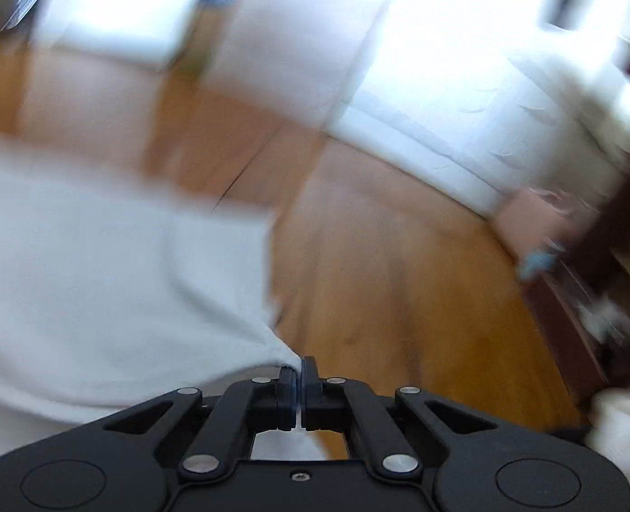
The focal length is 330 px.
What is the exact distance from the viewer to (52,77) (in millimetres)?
498

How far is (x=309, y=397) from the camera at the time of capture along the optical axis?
0.311 feet

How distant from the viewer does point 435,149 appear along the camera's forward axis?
1099 millimetres

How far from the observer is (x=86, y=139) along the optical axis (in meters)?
0.38

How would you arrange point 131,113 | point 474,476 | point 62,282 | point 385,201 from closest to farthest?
point 474,476, point 62,282, point 131,113, point 385,201

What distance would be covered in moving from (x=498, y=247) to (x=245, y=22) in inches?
41.53

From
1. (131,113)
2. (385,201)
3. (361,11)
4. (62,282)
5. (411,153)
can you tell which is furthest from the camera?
(411,153)

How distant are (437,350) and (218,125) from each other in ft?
1.76

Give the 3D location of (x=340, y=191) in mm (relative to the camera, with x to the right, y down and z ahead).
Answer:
(45, -116, 600)

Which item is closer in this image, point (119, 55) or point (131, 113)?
point (131, 113)

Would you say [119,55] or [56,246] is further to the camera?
[119,55]

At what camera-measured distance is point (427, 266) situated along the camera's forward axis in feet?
1.78

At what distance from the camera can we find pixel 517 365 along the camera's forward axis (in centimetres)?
45.5

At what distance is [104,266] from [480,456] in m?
0.28

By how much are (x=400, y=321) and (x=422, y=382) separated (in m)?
0.08

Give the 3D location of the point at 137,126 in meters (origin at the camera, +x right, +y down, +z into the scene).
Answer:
(-0.276, -0.214, 0.461)

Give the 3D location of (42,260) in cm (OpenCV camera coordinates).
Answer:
(-22.4, -0.3, 21.6)

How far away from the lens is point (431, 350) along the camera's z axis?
374mm

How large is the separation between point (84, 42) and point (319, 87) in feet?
2.83

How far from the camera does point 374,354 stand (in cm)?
32.5

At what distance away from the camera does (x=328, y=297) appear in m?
0.36

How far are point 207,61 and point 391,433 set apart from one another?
4.087 feet

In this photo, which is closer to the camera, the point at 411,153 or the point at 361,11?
the point at 361,11
